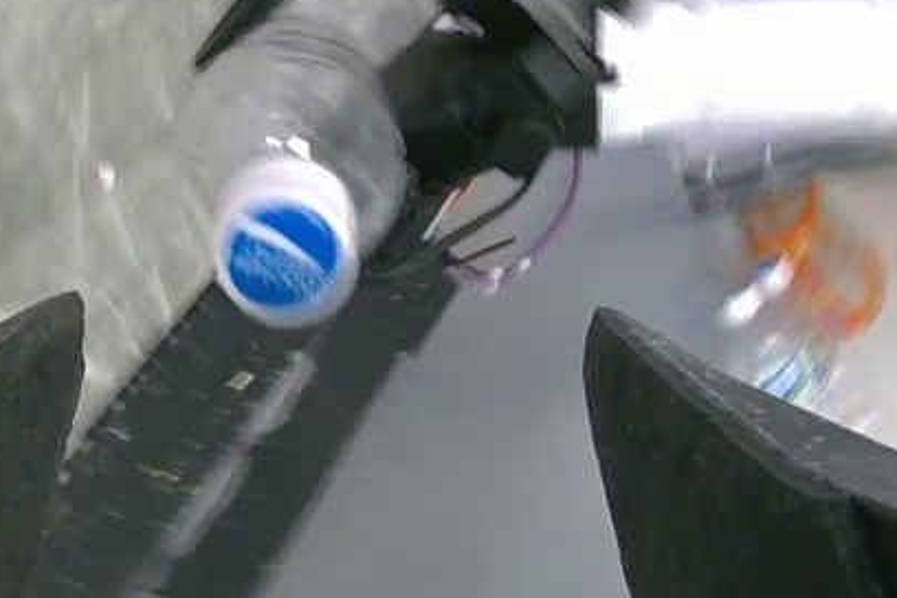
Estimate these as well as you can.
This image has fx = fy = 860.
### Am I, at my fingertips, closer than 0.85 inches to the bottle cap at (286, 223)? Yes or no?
No.

